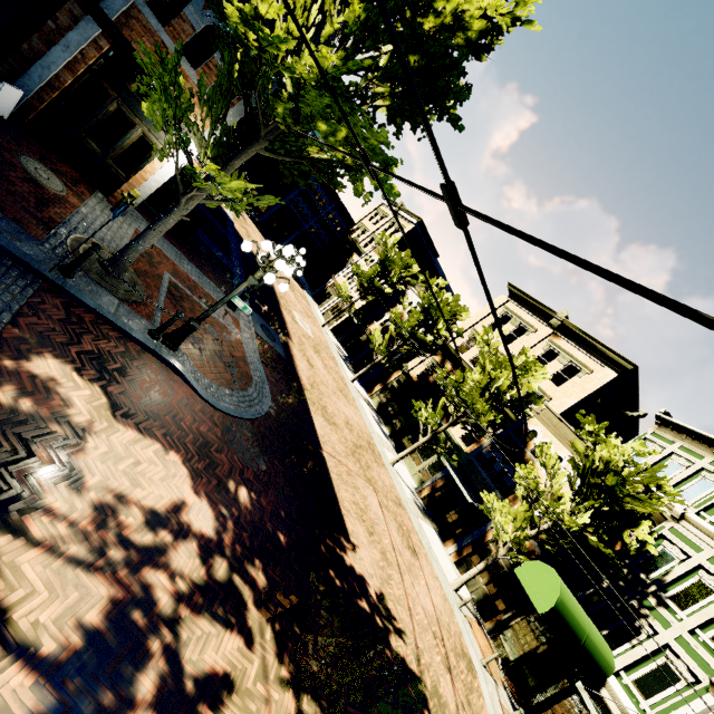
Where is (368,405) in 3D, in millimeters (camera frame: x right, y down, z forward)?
(912, 3779, 27797)

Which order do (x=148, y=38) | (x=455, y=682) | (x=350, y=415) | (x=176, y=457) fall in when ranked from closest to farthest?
(x=176, y=457), (x=148, y=38), (x=455, y=682), (x=350, y=415)

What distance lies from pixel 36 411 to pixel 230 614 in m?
4.06

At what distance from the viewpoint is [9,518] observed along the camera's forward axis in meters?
3.83

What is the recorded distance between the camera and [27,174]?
25.8 feet

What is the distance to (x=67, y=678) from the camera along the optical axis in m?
3.44

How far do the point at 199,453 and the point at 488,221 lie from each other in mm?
7205

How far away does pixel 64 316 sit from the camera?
6.32 metres

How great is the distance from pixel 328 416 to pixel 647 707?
14.9m

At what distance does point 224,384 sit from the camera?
9898mm

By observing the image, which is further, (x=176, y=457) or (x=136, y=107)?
(x=136, y=107)

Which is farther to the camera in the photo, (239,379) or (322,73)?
(239,379)

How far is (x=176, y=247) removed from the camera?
42.9 feet

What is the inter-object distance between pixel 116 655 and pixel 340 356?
90.6 feet

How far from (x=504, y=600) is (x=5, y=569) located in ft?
66.6

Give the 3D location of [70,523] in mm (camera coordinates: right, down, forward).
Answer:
(-3463, 2018, 4320)

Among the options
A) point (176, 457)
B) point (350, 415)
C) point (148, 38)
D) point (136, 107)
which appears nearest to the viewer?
point (176, 457)

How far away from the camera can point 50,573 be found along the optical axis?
3.84 metres

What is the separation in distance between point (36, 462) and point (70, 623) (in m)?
1.90

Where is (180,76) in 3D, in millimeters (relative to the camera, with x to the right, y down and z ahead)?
(-3239, -5139, 6539)

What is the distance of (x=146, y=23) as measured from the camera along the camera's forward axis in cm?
865

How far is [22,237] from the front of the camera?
6.48m

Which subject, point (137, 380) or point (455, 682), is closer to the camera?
point (137, 380)
